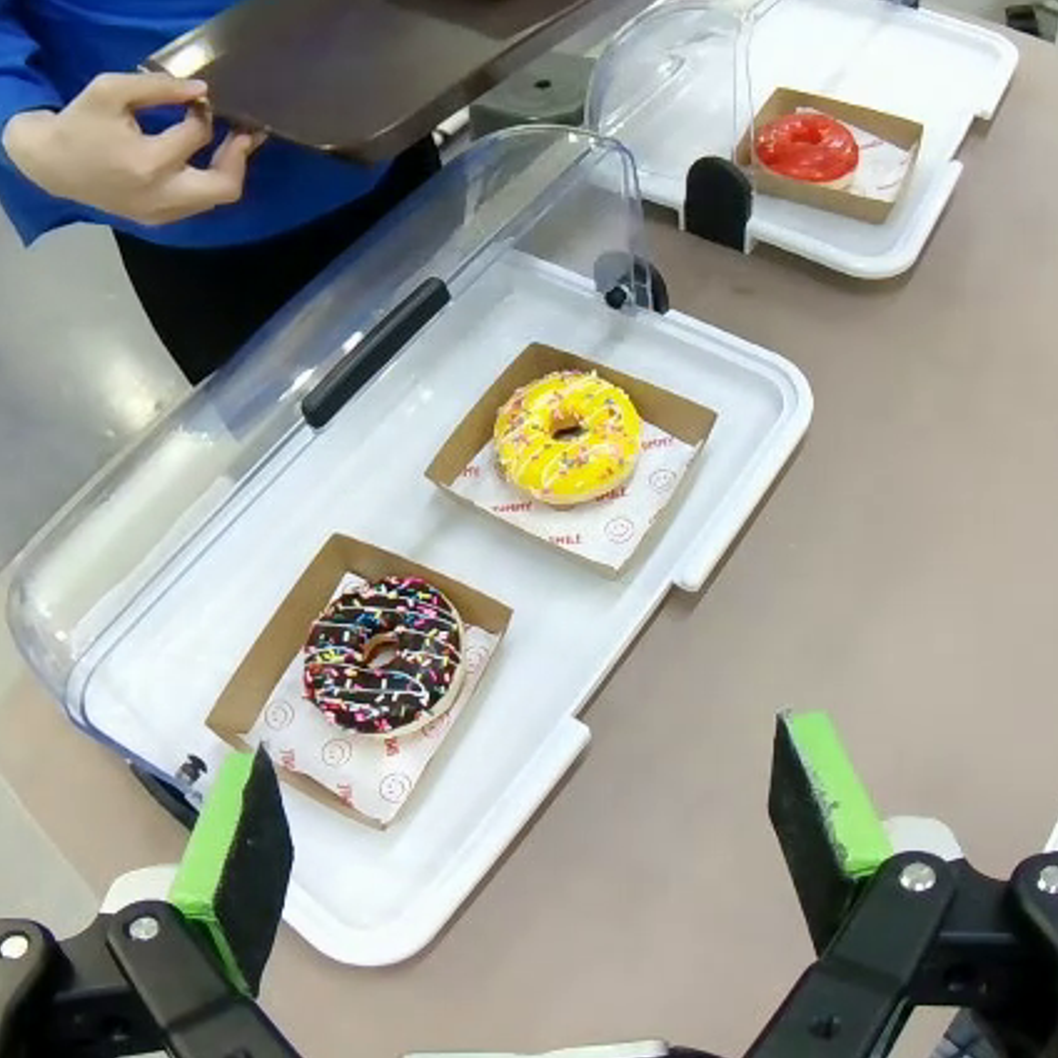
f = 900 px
real distance the chocolate donut at [402, 615] to the red donut at [802, 145]: 0.502 m
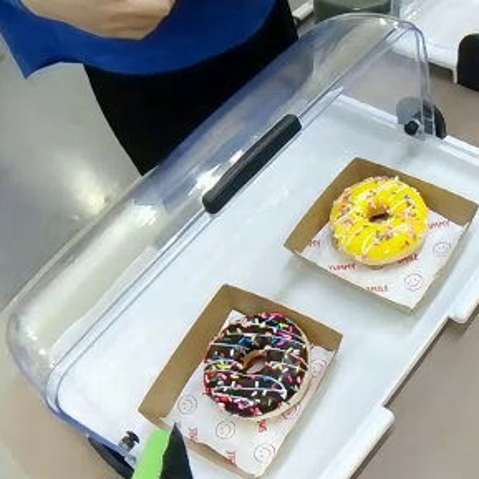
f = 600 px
real distance the yellow donut at [380, 217] to the chocolate donut at [257, 355]: 0.179 m
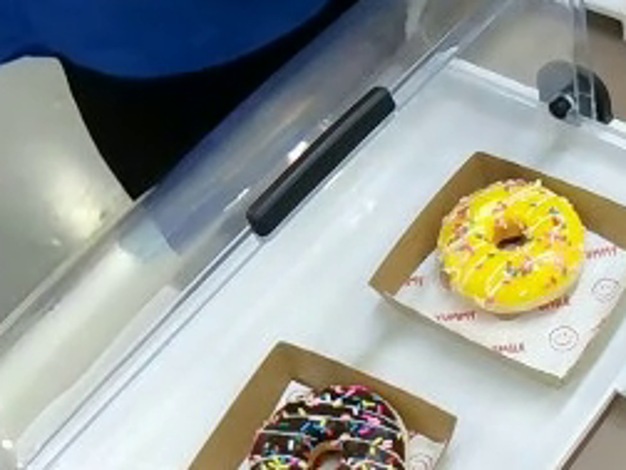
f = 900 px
real distance the cardboard box at [607, 220] to the yellow donut at [515, 235]: 0.062 m
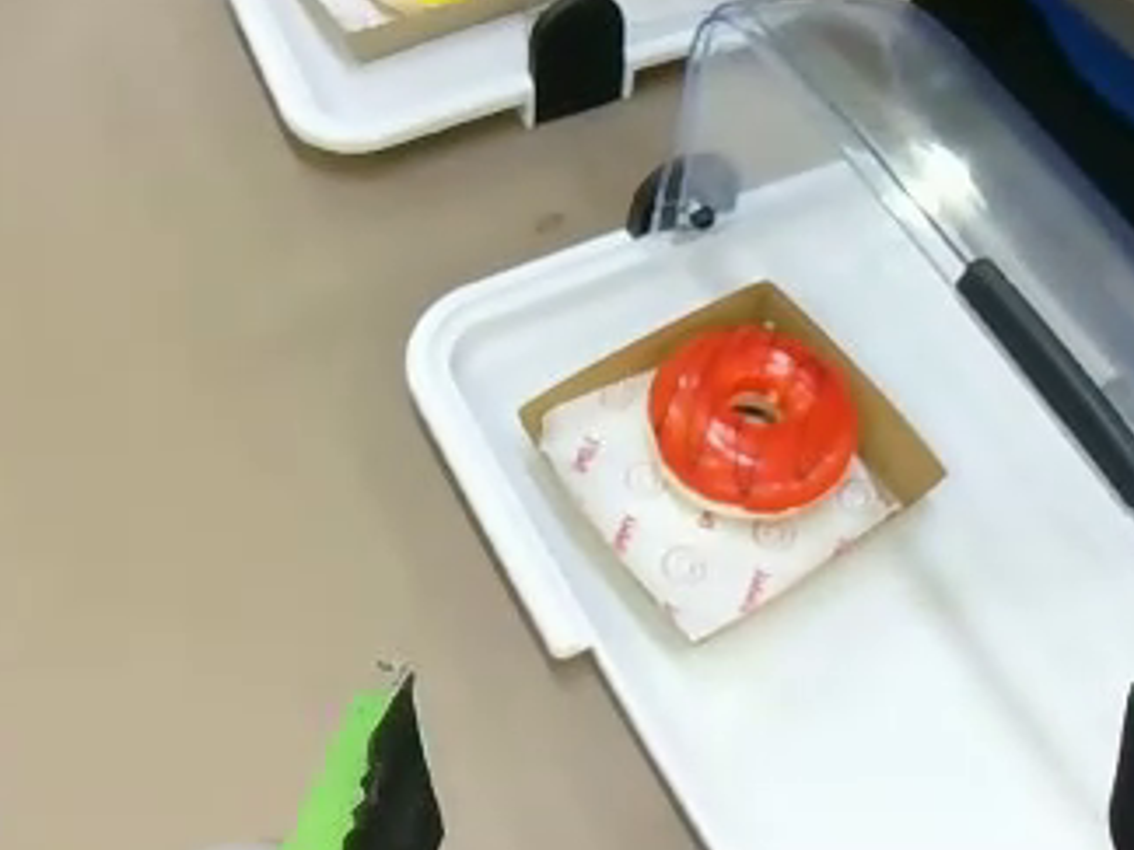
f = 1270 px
real distance the donut box at [712, 568] to the red donut at [750, 411]: 0.070 m
